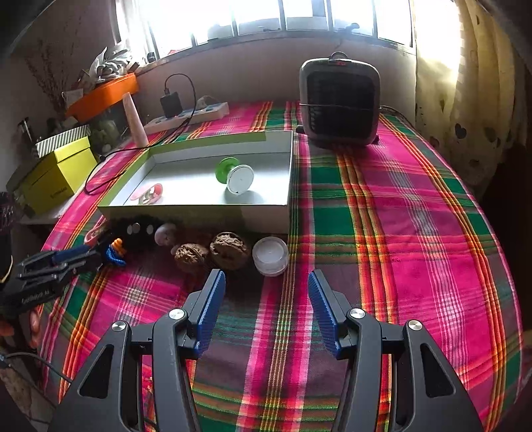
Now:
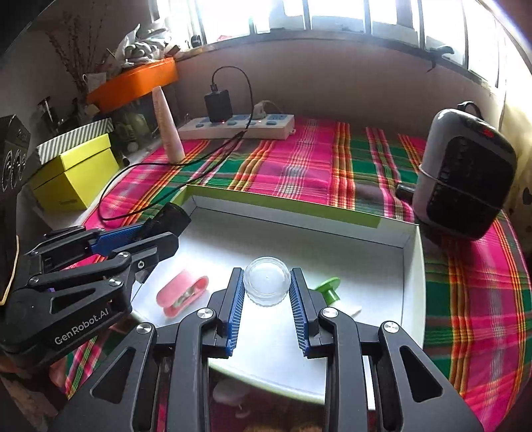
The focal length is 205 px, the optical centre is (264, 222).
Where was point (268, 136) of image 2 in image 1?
[208, 119]
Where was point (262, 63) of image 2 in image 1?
[203, 68]
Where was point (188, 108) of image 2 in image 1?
[148, 111]
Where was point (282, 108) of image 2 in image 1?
[220, 99]
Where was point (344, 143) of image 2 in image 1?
[264, 113]
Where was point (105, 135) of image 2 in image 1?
[86, 137]
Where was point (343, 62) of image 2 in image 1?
[264, 56]
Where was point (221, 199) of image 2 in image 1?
[172, 151]
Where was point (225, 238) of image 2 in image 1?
[175, 171]
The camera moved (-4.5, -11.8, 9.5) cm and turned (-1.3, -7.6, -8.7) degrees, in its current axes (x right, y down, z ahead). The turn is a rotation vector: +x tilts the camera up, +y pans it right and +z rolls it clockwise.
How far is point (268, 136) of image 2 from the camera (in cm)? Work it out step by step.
In image 1: (208, 119)
Lens distortion: too large to triangulate
Depth by eye: about 34.8 cm
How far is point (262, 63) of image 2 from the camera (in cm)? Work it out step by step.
In image 1: (203, 68)
Lens distortion: too large to triangulate
Depth by eye: about 38.3 cm
